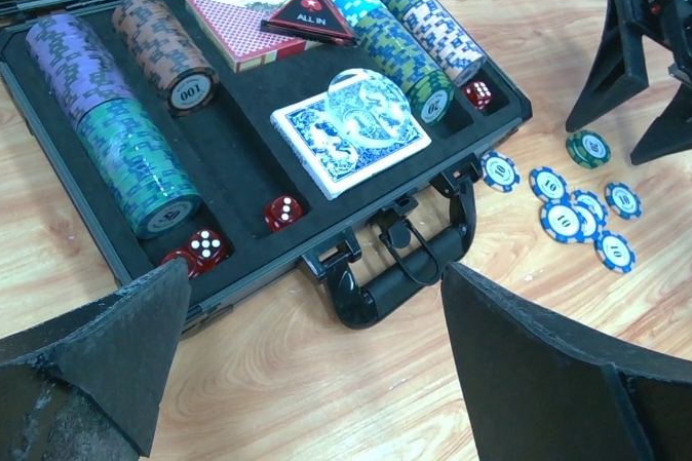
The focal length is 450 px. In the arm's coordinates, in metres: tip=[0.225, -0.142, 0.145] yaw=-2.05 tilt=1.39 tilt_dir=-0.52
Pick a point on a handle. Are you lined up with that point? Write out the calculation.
Handle: pixel (363, 304)
Going straight down, the gripper lands at: (259, 353)
Offset right in the picture ≈ 0.059 m
Offset up in the picture ≈ 0.029 m
Picture right, in the arm's axes = (cos(yaw), sin(yaw)) = (cos(-2.05), sin(-2.05)) = (-0.461, -0.887)
Picture up, in the arm's axes = (-sin(yaw), cos(yaw)) = (0.887, -0.461)
Move = offset right × picture right + offset up × picture up = 0.059 × (-0.461, -0.887) + 0.029 × (0.887, -0.461) = (-0.001, -0.066) m
Goal = tip + move = (0.225, -0.142) + (-0.001, -0.066) = (0.224, -0.208) m
Distance to move = √((-0.001)² + (-0.066)²) = 0.066 m
Lined up (within 0.02 m)? 0.066 ≥ 0.02, so no
